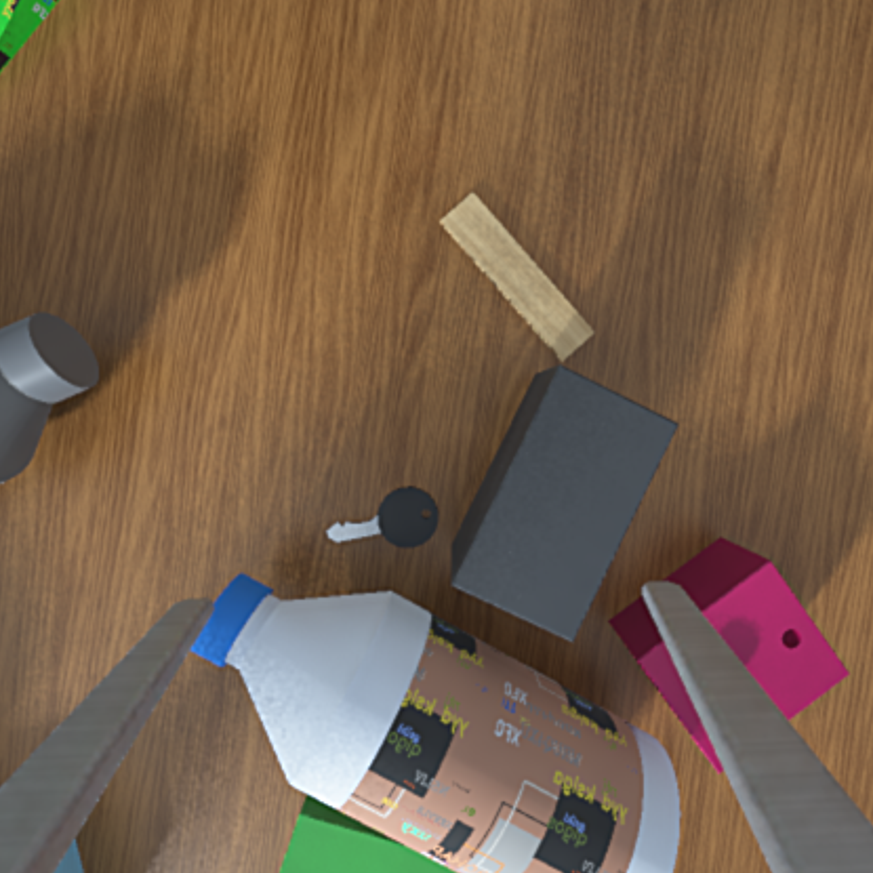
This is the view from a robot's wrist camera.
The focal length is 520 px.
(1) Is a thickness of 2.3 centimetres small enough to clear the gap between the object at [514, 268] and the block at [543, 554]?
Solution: No
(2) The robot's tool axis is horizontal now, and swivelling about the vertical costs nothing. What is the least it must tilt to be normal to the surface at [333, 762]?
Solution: Approx. 80°
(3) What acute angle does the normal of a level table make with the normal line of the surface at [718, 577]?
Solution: Approx. 90°
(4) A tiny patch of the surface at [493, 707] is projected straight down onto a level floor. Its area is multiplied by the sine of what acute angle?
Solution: Approx. 38°
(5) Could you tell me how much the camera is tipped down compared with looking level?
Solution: Approx. 87°
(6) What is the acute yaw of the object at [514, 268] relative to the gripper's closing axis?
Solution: Approx. 50°
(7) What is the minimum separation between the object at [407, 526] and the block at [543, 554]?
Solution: Approx. 0.9 centimetres
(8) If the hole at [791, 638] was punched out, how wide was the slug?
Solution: Approx. 0.8 centimetres
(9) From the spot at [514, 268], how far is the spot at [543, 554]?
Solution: Approx. 12.2 centimetres
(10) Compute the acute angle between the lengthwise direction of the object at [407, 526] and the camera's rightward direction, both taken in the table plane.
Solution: Approx. 29°
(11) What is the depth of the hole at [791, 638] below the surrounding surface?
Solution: Approx. 0.5 centimetres
